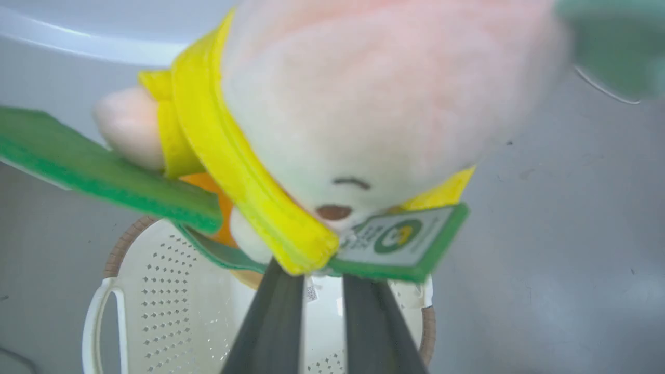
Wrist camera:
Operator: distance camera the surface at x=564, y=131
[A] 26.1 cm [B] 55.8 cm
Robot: [B]
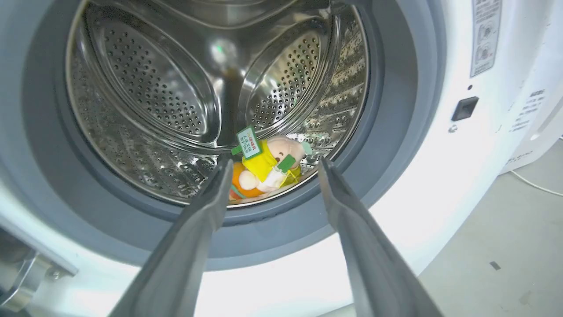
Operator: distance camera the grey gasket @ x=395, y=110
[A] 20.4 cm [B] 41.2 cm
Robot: [A]
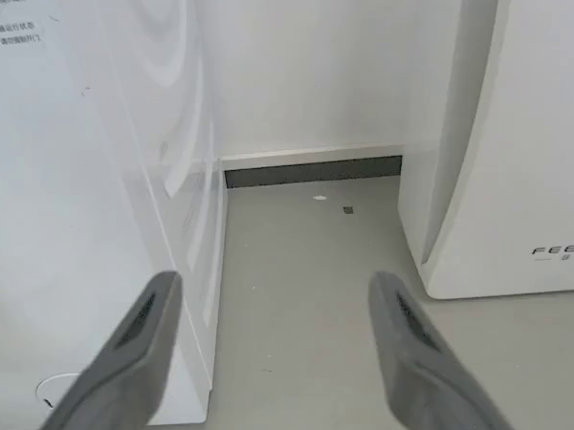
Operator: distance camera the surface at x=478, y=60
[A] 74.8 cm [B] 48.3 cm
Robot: [B]
